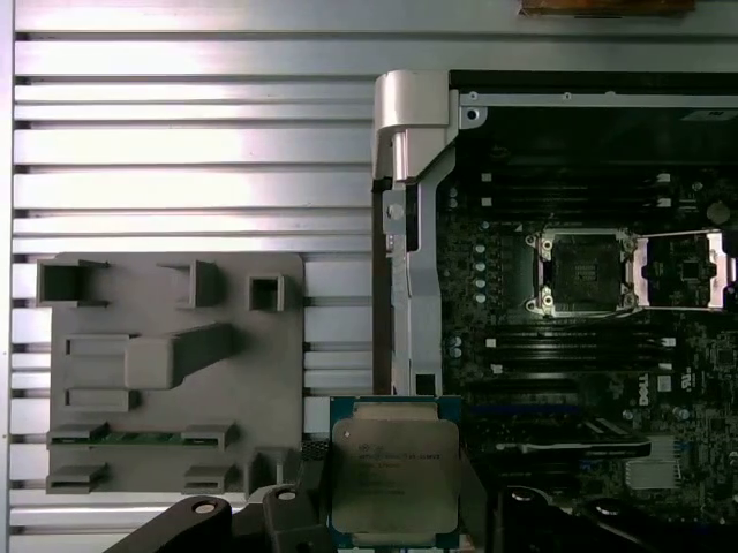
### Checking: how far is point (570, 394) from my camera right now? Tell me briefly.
The range from the camera to point (570, 394) is 38.5 centimetres.

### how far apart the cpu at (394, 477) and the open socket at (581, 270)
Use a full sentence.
The distance separating the cpu at (394, 477) and the open socket at (581, 270) is roughly 30.0 centimetres.

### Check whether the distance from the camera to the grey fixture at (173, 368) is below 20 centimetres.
no

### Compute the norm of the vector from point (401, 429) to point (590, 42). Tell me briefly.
As the crow flies, point (401, 429) to point (590, 42) is 42.2 centimetres.

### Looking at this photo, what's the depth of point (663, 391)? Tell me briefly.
The depth of point (663, 391) is 38.6 centimetres.

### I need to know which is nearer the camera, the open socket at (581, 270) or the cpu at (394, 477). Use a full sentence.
Comparing the open socket at (581, 270) with the cpu at (394, 477), the nearer to the camera is the cpu.

